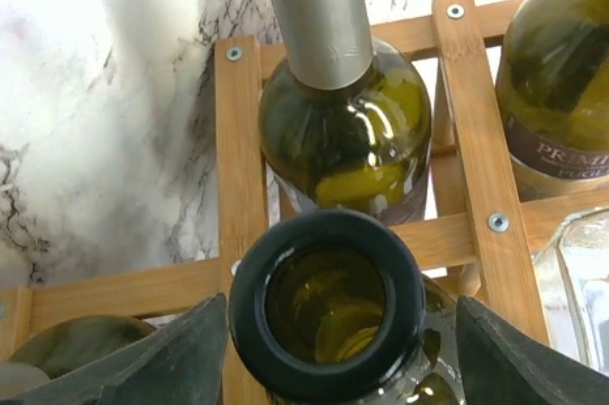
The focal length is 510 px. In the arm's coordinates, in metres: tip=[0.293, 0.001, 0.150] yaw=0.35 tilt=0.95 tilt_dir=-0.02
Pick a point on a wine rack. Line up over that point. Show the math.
Wine rack: pixel (482, 237)
Spot straight below the gripper: (41, 87)
Gap right in the picture ≈ 0.064 m
Gap up in the picture ≈ -0.045 m
Picture right, in the arm's axes = (cos(yaw), sin(yaw)) = (cos(0.35), sin(0.35)) = (0.939, 0.343)
Picture up, in the arm's axes = (-sin(yaw), cos(yaw)) = (-0.343, 0.939)
Move = gap right × picture right + gap up × picture up = 0.064 × (0.939, 0.343) + (-0.045) × (-0.343, 0.939) = (0.076, -0.020) m
New position = tip + move = (0.293, 0.001) + (0.076, -0.020) = (0.369, -0.019) m
Distance to move = √(0.076² + (-0.020)²) = 0.079 m
Lined up before moving (within 0.02 m)? 0.079 ≥ 0.02, so no
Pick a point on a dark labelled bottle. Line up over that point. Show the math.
Dark labelled bottle: pixel (361, 386)
Spot straight below the gripper: (41, 87)
Gap right in the picture ≈ -0.018 m, ignoring height (the point only appears right of the landing spot because of the viewpoint)
Gap up in the picture ≈ 0.030 m, ignoring height (the point only appears below the landing spot because of the viewpoint)
Picture right, in the arm's axes = (cos(yaw), sin(yaw)) = (cos(0.35), sin(0.35)) = (0.939, 0.343)
Picture up, in the arm's axes = (-sin(yaw), cos(yaw)) = (-0.343, 0.939)
Move = gap right × picture right + gap up × picture up = -0.018 × (0.939, 0.343) + 0.030 × (-0.343, 0.939) = (-0.027, 0.022) m
New position = tip + move = (0.293, 0.001) + (-0.027, 0.022) = (0.266, 0.023) m
Distance to move = √((-0.027)² + 0.022²) = 0.035 m
Lined up before moving (within 0.02 m)? 0.035 ≥ 0.02, so no
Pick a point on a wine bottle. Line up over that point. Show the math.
Wine bottle: pixel (346, 111)
Spot straight below the gripper: (41, 87)
Gap right in the picture ≈ 0.060 m
Gap up in the picture ≈ -0.009 m
Picture right, in the arm's axes = (cos(yaw), sin(yaw)) = (cos(0.35), sin(0.35)) = (0.939, 0.343)
Picture up, in the arm's axes = (-sin(yaw), cos(yaw)) = (-0.343, 0.939)
Move = gap right × picture right + gap up × picture up = 0.060 × (0.939, 0.343) + (-0.009) × (-0.343, 0.939) = (0.059, 0.012) m
New position = tip + move = (0.293, 0.001) + (0.059, 0.012) = (0.352, 0.013) m
Distance to move = √(0.059² + 0.012²) = 0.060 m
Lined up before moving (within 0.02 m)? 0.060 ≥ 0.02, so no
